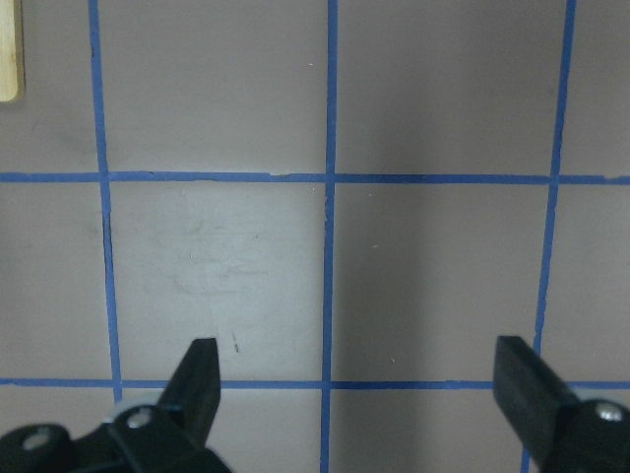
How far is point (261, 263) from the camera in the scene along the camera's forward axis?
50.0 cm

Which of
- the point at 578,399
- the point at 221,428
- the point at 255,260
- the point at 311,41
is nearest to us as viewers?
the point at 578,399

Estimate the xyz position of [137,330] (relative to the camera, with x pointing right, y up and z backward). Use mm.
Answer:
(-207, -106, -512)

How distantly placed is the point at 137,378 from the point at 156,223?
0.18 meters

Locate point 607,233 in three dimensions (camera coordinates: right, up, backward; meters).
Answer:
(0.310, 0.002, -0.500)

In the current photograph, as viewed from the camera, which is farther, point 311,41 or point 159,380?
point 159,380

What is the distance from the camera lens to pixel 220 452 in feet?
1.76

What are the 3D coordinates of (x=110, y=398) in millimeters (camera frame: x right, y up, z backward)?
(-243, -187, -525)

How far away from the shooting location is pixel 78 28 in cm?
45.9

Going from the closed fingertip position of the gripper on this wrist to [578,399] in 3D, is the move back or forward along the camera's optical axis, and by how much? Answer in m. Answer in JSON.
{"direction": "back", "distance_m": 0.049}

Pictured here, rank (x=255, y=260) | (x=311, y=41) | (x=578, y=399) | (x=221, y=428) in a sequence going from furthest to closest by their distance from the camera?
(x=221, y=428) > (x=255, y=260) > (x=311, y=41) > (x=578, y=399)

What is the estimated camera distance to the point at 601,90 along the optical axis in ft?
1.56

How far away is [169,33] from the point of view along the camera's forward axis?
0.46 m

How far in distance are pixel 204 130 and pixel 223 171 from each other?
4.6 cm

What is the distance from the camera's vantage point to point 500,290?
0.51 metres

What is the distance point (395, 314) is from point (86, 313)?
342 millimetres

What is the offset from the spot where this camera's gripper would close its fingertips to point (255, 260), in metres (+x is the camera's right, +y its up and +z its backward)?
(-0.085, 0.011, -0.341)

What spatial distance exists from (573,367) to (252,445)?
0.38m

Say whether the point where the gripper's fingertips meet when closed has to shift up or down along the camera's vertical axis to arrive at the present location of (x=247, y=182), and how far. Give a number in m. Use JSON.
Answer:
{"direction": "up", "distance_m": 0.094}

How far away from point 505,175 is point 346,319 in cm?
23.1

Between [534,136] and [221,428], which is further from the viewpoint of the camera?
[221,428]

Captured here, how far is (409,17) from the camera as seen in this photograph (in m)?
0.46

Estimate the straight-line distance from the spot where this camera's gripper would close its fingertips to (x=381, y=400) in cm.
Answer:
40.3

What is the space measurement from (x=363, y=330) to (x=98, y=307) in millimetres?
294

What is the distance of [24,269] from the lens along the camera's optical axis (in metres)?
0.50

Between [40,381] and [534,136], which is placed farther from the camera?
[40,381]

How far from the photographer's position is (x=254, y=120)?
0.48 meters
